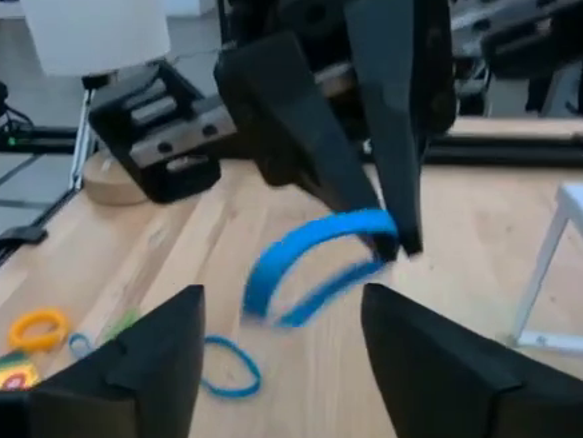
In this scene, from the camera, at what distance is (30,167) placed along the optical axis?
8.896 feet

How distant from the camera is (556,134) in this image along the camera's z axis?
70.6 centimetres

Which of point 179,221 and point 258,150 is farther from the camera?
point 179,221

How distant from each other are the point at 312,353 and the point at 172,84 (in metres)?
0.26

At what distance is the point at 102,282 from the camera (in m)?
0.43

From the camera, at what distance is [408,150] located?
12.0 cm

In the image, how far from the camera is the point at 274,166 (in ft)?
0.55

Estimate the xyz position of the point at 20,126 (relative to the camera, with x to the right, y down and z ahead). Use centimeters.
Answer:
(-50.1, -17.3, 74.5)

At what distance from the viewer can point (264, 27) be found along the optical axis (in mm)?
160

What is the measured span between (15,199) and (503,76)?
2.74m

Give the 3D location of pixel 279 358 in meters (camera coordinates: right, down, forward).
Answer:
(-0.011, 0.114, 0.352)

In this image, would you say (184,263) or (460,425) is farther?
(184,263)

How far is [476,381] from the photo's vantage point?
0.214 feet

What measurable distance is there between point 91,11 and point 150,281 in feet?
0.97

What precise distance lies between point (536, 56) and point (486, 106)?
2412 millimetres

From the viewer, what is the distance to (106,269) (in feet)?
1.47

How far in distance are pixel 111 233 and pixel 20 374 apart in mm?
219

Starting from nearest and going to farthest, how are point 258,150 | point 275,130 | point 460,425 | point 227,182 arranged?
point 460,425 → point 275,130 → point 258,150 → point 227,182

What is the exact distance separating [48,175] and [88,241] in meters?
2.51

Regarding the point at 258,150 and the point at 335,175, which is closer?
the point at 335,175

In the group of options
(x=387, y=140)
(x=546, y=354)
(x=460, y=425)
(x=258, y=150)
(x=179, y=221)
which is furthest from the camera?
(x=179, y=221)

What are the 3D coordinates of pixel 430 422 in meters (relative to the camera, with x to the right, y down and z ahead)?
(0.024, 0.036, 0.078)

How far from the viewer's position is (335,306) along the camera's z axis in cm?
40.4
